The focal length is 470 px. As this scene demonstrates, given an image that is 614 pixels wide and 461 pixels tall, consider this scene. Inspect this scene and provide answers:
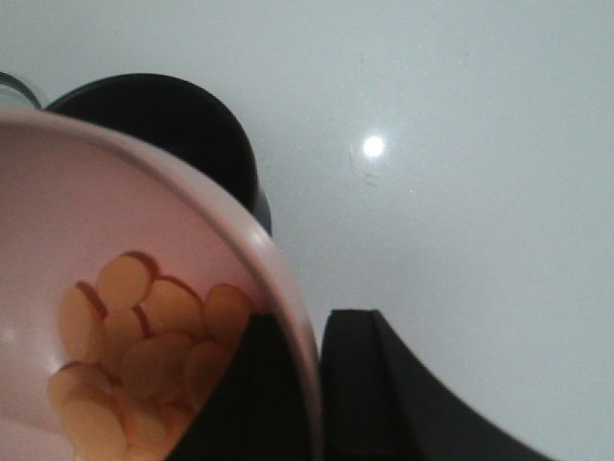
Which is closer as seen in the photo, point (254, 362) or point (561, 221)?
point (254, 362)

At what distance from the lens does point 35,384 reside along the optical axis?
15.4 cm

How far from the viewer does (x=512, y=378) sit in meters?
0.310

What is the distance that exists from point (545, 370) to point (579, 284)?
0.211ft

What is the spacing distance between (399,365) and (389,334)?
14 mm

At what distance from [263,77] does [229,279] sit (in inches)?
11.78

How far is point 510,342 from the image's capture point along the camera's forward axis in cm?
31.8

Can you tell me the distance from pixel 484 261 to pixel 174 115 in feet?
0.824

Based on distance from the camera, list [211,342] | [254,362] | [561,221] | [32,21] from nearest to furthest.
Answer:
1. [254,362]
2. [211,342]
3. [561,221]
4. [32,21]

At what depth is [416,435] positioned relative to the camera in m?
0.072

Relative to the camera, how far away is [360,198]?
36.5 cm

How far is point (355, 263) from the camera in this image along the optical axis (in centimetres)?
34.8

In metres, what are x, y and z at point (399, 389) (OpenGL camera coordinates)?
(0.017, -0.030, -0.085)

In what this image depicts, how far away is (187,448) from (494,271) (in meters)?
0.306

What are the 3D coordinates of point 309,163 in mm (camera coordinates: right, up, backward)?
(4, 45, -380)

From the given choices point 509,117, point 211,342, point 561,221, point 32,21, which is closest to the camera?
point 211,342

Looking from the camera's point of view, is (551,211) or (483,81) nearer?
(551,211)

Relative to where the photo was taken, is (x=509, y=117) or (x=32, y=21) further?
(x=32, y=21)

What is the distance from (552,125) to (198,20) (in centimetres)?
32.0

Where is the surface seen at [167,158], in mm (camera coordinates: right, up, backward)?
(-32, 14, -110)

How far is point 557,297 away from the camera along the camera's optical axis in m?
0.325

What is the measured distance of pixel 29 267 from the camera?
15.4 centimetres

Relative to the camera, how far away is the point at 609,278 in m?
0.326
